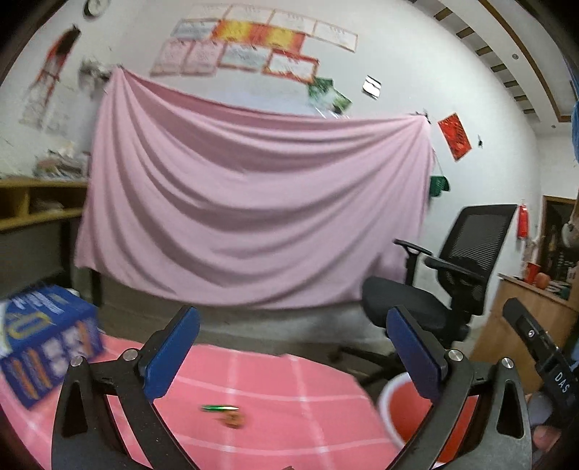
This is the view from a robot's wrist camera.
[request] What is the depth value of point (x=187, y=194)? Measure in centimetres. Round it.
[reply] Somewhere near 88 cm.
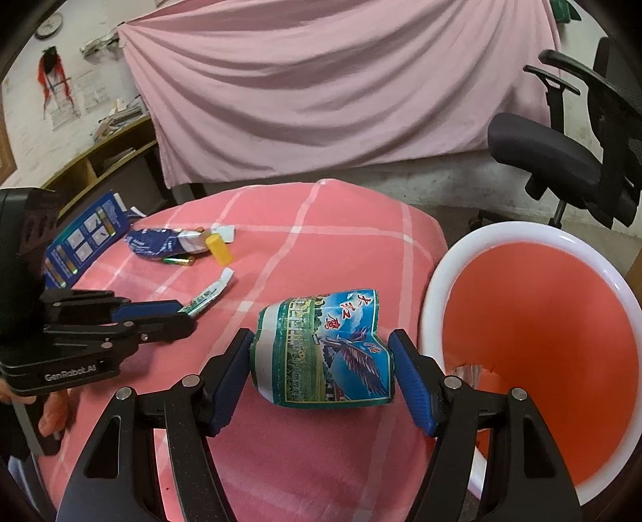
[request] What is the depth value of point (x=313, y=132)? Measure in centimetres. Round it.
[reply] Somewhere near 85 cm.
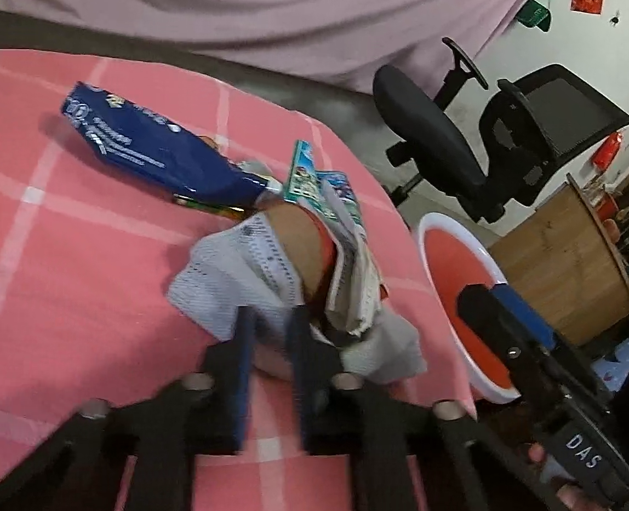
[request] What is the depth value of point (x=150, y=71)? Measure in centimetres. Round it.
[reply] Somewhere near 22 cm.
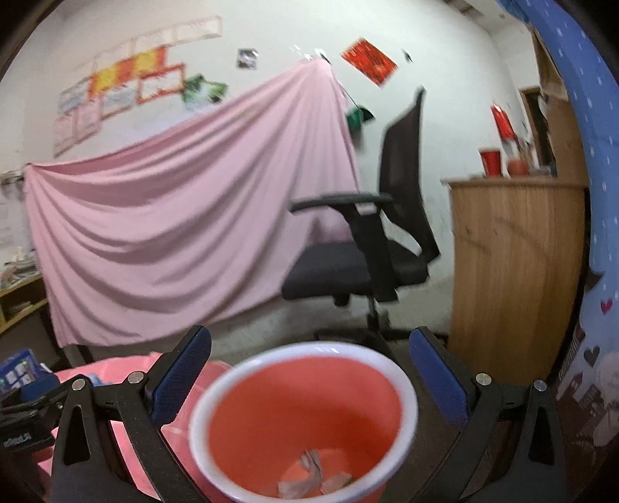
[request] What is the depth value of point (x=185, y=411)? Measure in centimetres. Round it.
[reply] Somewhere near 24 cm.
